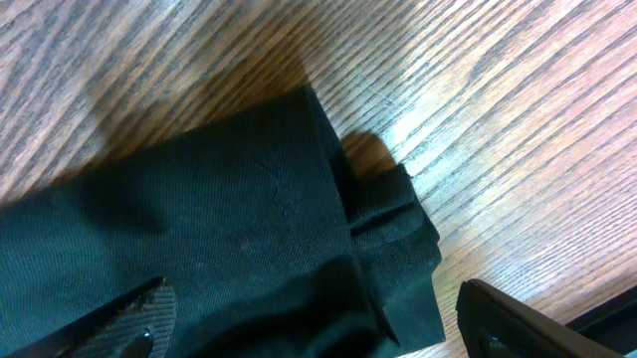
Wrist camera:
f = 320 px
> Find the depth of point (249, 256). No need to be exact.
12 cm
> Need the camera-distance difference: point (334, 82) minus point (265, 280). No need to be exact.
-2 cm
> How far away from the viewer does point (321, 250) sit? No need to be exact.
12 cm
